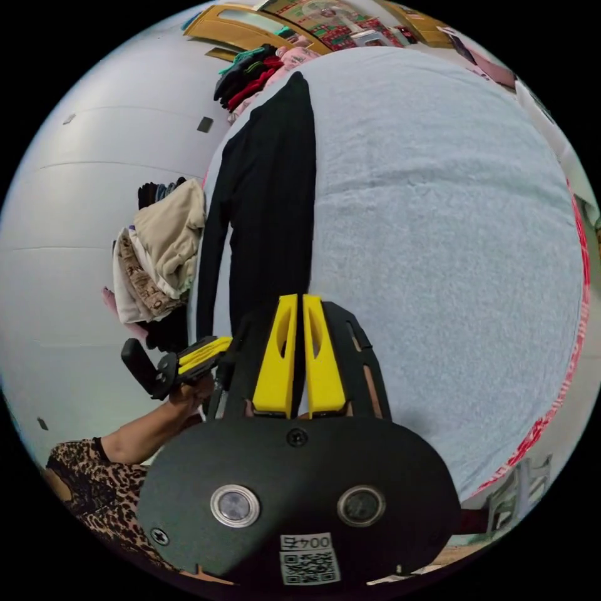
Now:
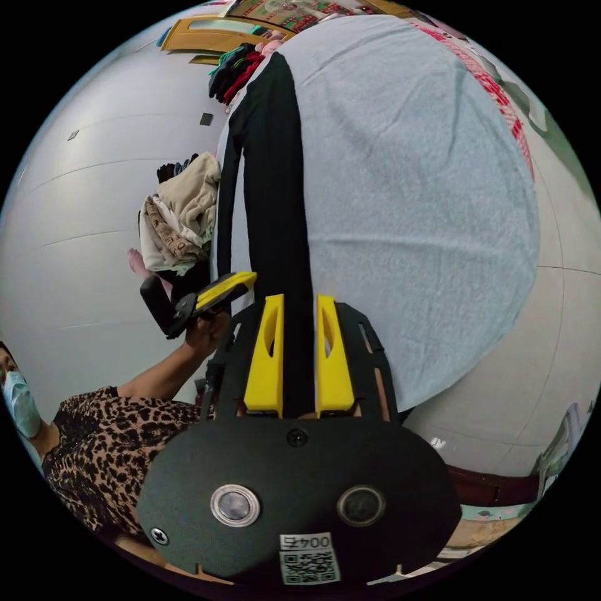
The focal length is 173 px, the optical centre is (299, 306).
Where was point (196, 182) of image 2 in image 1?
[177, 221]
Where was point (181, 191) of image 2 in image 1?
[160, 231]
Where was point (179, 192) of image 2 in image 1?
[158, 233]
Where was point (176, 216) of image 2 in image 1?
[152, 263]
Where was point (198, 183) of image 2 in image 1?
[179, 223]
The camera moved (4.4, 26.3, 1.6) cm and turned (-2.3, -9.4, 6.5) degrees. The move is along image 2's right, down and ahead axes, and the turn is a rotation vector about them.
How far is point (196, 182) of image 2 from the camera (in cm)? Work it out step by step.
In image 1: (177, 221)
Lens distortion: too large to triangulate
Depth ≈ 60.5 cm
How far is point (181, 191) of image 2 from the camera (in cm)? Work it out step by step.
In image 1: (160, 231)
Lens distortion: too large to triangulate
Depth ≈ 57.5 cm
